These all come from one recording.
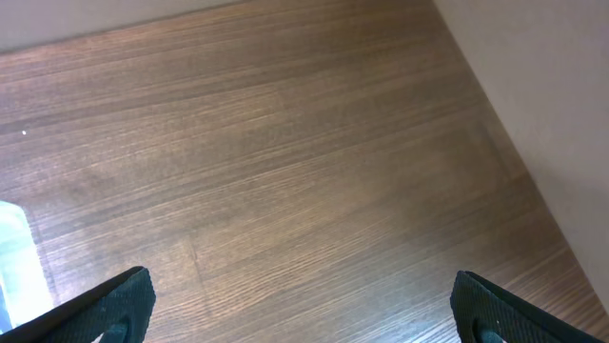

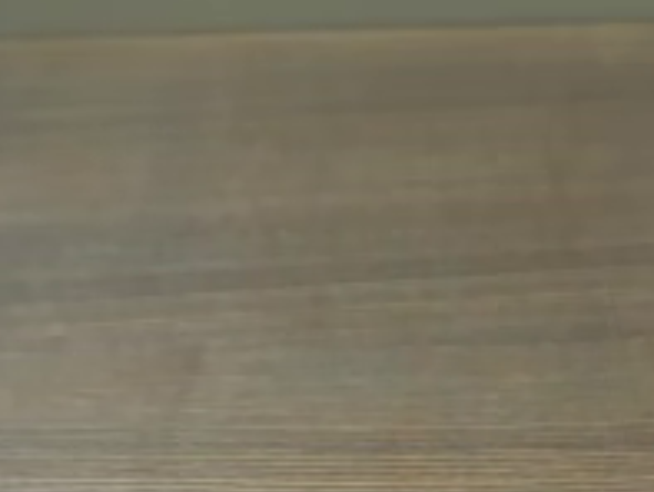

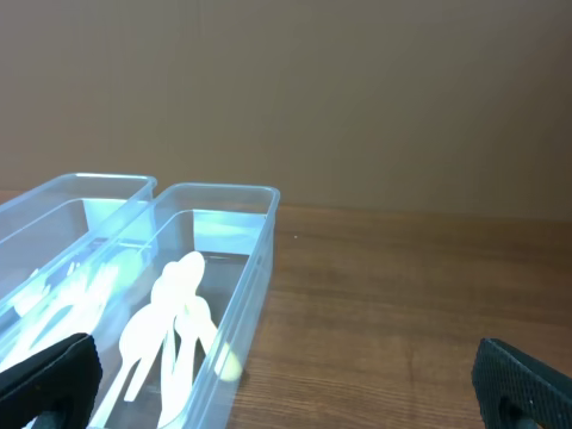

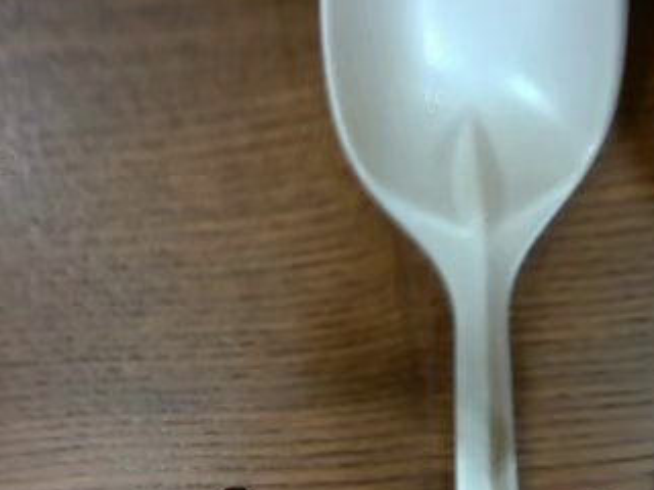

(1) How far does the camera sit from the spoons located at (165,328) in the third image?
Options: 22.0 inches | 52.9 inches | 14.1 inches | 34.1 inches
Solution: 14.1 inches
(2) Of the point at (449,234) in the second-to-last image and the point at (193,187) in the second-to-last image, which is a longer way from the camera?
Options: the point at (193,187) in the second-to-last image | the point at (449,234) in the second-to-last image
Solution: the point at (449,234) in the second-to-last image
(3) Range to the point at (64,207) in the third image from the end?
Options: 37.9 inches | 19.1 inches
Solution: 19.1 inches
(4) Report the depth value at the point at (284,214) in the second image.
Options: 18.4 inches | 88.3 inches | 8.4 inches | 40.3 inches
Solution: 18.4 inches
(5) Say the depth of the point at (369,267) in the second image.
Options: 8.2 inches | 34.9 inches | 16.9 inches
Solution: 16.9 inches
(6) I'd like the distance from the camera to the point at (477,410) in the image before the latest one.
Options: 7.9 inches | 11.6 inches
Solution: 11.6 inches
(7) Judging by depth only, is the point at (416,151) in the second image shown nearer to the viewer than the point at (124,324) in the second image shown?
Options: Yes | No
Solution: No
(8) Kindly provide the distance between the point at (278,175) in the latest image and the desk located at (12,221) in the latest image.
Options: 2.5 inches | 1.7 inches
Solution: 1.7 inches
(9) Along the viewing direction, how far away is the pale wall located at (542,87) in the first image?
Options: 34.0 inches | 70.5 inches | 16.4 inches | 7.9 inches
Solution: 16.4 inches
